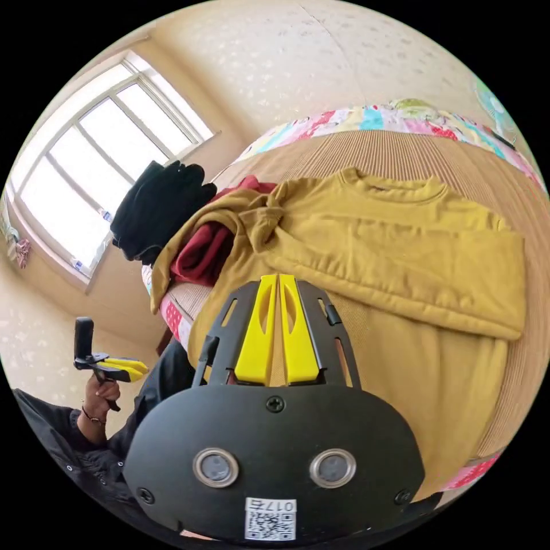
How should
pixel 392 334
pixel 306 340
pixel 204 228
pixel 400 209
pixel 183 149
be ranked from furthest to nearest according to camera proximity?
pixel 183 149, pixel 204 228, pixel 400 209, pixel 392 334, pixel 306 340

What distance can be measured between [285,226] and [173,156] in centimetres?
180.4

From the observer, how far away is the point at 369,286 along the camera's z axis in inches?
6.16

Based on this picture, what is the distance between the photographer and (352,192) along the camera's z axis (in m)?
0.246

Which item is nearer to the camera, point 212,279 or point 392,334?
point 392,334

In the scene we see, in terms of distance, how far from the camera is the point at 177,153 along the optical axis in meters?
1.173

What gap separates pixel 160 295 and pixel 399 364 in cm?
54.1

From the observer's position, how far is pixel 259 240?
260 millimetres

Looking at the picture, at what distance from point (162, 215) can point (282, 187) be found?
0.385m

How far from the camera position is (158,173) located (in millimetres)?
374

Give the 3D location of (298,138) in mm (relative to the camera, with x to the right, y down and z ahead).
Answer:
(114, -736, 637)

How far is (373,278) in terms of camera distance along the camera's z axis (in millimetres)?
156

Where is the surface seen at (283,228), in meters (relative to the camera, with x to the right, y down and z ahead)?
(0.012, -0.091, 0.269)

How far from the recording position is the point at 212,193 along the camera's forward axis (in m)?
0.504

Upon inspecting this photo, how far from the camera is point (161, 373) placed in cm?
32.1

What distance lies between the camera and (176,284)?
1.312ft

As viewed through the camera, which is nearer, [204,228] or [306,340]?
[306,340]

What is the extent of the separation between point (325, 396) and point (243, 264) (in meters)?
0.248

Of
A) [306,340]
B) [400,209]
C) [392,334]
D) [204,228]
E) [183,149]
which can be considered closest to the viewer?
[306,340]

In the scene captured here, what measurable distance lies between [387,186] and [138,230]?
2.107ft

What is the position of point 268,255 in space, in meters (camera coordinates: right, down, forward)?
(-0.011, -0.040, 0.246)

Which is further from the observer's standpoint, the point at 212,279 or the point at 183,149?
the point at 183,149

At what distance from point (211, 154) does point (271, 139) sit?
0.755 m
